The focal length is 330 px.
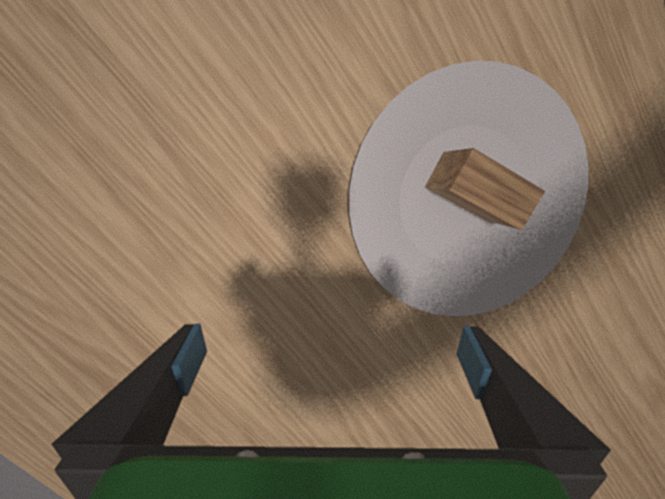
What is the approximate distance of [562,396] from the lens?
0.33 m

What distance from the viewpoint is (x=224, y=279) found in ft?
0.87

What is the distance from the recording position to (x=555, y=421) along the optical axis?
0.08 meters

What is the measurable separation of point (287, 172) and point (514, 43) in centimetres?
19.8

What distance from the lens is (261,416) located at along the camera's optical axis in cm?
29.7

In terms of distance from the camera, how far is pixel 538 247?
11.00 inches

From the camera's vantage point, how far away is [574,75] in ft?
0.86

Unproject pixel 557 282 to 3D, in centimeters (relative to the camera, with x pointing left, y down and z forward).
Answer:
(-20.7, 3.0, 30.2)

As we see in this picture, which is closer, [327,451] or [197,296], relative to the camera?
[327,451]

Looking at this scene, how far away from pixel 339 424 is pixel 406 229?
0.19 m

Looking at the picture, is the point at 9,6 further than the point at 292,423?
No

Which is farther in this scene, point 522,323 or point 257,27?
point 522,323

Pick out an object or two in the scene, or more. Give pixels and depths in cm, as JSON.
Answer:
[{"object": "block", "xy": [484, 187], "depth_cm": 22.3}, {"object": "plate", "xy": [441, 233], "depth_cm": 27.4}]

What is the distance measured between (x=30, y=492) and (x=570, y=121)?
6.348 feet

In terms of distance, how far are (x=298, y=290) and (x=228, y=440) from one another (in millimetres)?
156

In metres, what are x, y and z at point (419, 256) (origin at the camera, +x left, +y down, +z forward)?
(-0.072, 0.006, 0.274)

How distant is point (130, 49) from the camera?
0.22m

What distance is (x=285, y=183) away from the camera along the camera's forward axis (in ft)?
0.83
